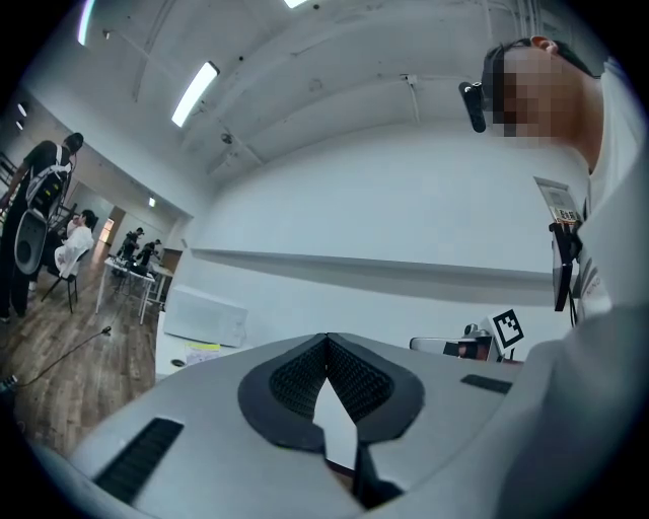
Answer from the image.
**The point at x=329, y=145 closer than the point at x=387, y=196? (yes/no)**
No

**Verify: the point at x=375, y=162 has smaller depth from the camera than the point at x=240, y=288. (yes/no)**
Yes

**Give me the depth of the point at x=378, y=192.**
40.2 inches

